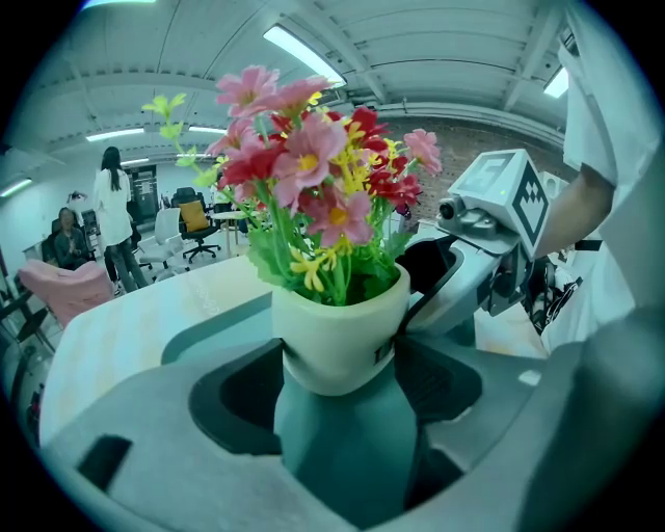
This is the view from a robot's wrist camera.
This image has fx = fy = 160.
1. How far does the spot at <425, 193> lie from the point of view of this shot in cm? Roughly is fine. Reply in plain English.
The spot at <425, 193> lies at roughly 244 cm from the camera.
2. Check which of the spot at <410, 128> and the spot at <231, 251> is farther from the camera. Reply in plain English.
Given the spot at <410, 128> and the spot at <231, 251>, the farther one from the lens is the spot at <410, 128>.
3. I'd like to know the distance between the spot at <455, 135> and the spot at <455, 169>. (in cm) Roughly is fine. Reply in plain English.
The real-world distance between the spot at <455, 135> and the spot at <455, 169> is approximately 62 cm.
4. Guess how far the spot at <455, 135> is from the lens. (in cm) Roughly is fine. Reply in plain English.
Relative to the camera, the spot at <455, 135> sits at a depth of 181 cm.
